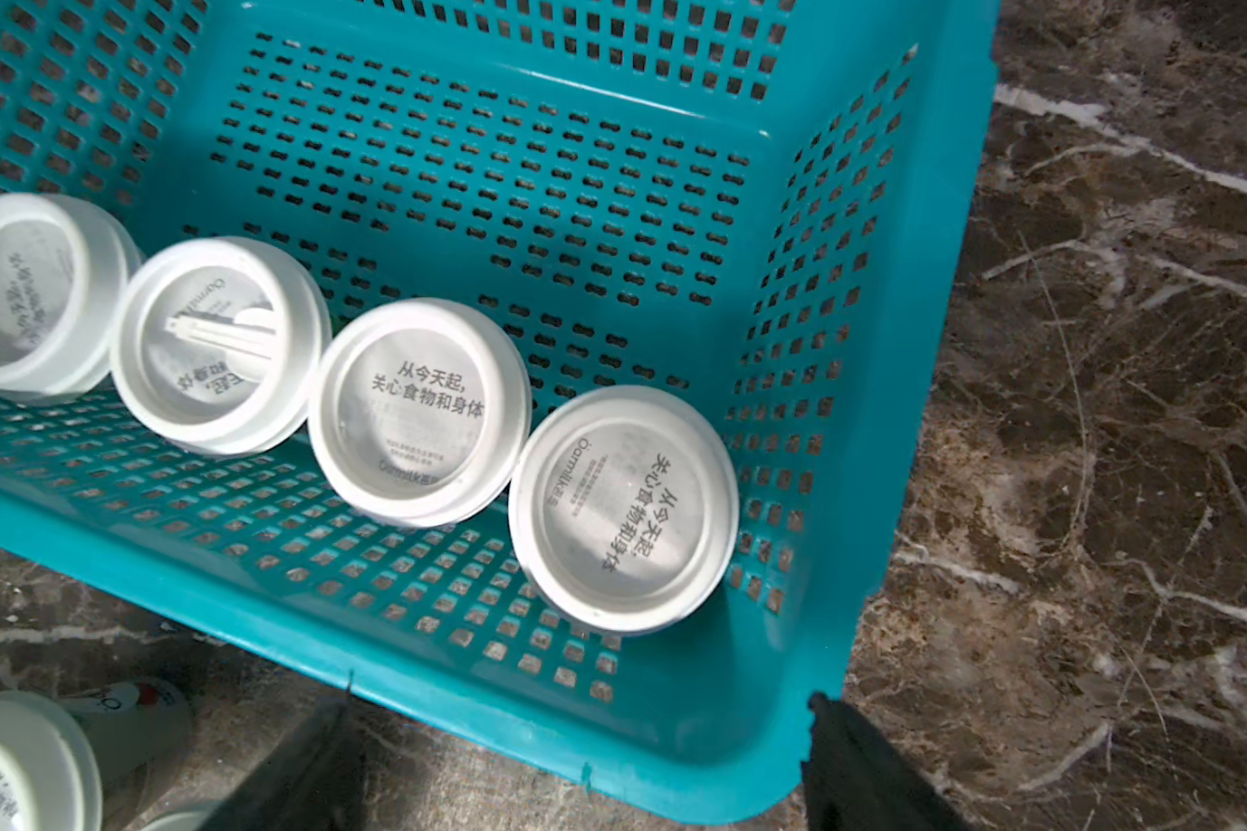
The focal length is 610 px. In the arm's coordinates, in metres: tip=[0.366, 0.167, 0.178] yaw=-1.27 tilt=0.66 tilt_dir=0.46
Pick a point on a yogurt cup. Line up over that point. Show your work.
Yogurt cup: pixel (621, 488)
Going straight down, the gripper lands at: (611, 619)
Offset right in the picture ≈ 0.003 m
Offset up in the picture ≈ 0.036 m
Picture right, in the arm's axes = (cos(yaw), sin(yaw)) = (cos(-1.27), sin(-1.27)) = (0.296, -0.955)
Picture up, in the arm's axes = (-sin(yaw), cos(yaw)) = (0.955, 0.296)
Move = offset right × picture right + offset up × picture up = 0.003 × (0.296, -0.955) + 0.036 × (0.955, 0.296) = (0.035, 0.008) m
Target = tip + move = (0.366, 0.167) + (0.035, 0.008) = (0.401, 0.175) m
Length of the move = √(0.035² + 0.008²) = 0.036 m
Lined up to begin with (within 0.02 m)? 0.036 ≥ 0.02, so no
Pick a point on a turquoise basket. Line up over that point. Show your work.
Turquoise basket: pixel (585, 77)
Going straight down, the gripper lands at: (611, 619)
Offset right in the picture ≈ -0.017 m
Offset up in the picture ≈ 0.209 m
Picture right, in the arm's axes = (cos(yaw), sin(yaw)) = (cos(-1.27), sin(-1.27)) = (0.296, -0.955)
Picture up, in the arm's axes = (-sin(yaw), cos(yaw)) = (0.955, 0.296)
Move = offset right × picture right + offset up × picture up = -0.017 × (0.296, -0.955) + 0.209 × (0.955, 0.296) = (0.195, 0.078) m
Target = tip + move = (0.366, 0.167) + (0.195, 0.078) = (0.561, 0.245) m
Length of the move = √(0.195² + 0.078²) = 0.210 m
Lined up to begin with (within 0.02 m)? 0.210 ≥ 0.02, so no
